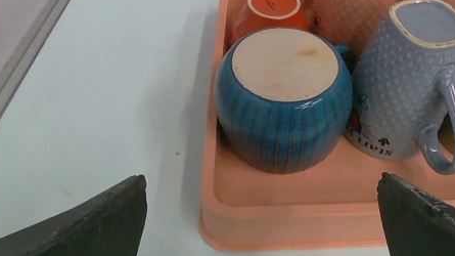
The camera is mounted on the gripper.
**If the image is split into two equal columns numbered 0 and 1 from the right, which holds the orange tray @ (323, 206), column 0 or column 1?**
column 0

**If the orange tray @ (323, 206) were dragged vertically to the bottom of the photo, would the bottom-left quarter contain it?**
no

